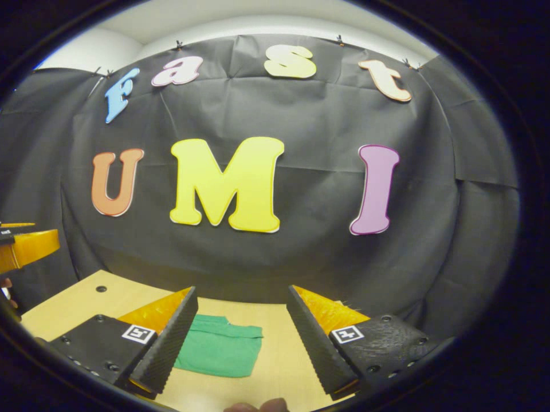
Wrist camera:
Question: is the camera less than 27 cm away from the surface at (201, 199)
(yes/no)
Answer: no

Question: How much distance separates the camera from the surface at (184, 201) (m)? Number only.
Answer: 0.425

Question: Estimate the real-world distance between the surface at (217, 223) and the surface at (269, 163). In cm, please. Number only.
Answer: 21.0

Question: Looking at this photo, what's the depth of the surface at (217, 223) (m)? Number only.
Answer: 0.439

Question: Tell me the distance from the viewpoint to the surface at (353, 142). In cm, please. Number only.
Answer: 42.5

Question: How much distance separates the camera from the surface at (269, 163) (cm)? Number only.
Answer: 42.2

